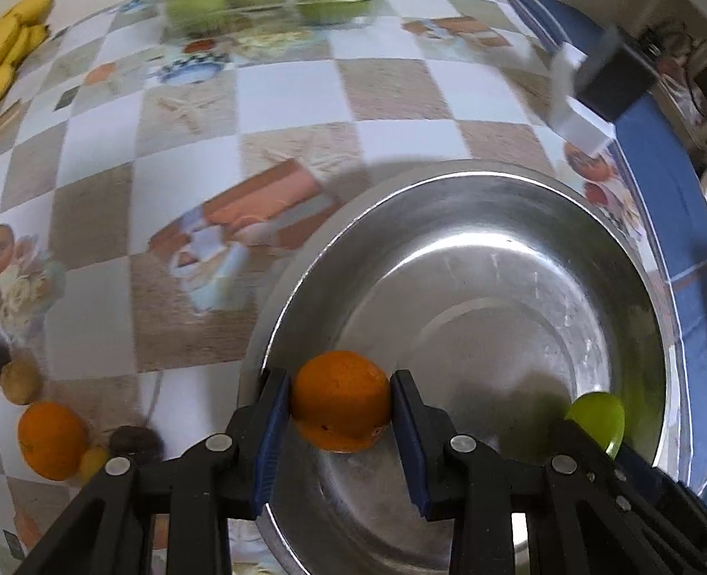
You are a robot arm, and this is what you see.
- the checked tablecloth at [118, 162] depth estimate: 166 mm.
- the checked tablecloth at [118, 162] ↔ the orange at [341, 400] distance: 190 mm.
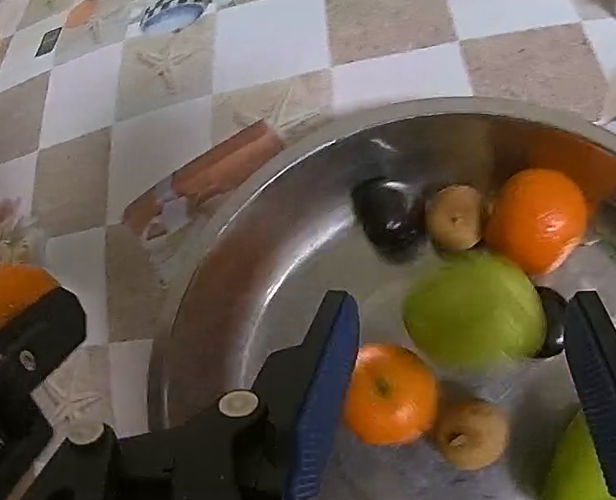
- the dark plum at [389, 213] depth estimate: 209 mm.
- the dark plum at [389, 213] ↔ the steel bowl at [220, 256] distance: 72 mm.
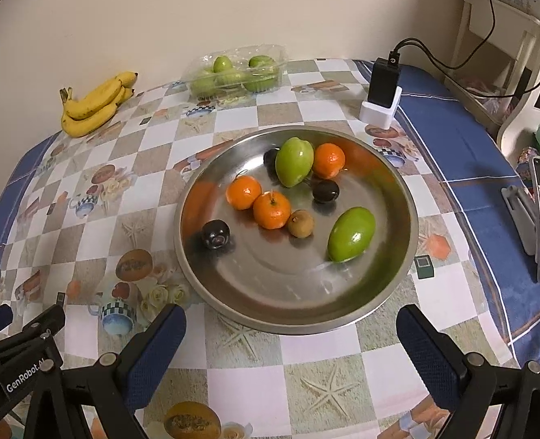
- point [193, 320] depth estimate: 212 mm.
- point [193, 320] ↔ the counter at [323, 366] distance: 125 mm.
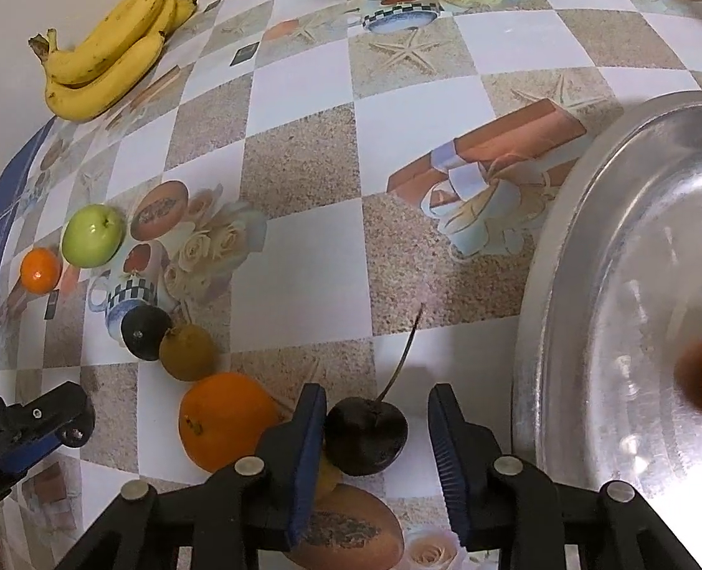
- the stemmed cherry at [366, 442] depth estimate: 114 mm.
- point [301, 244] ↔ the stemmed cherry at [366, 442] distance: 92 mm.
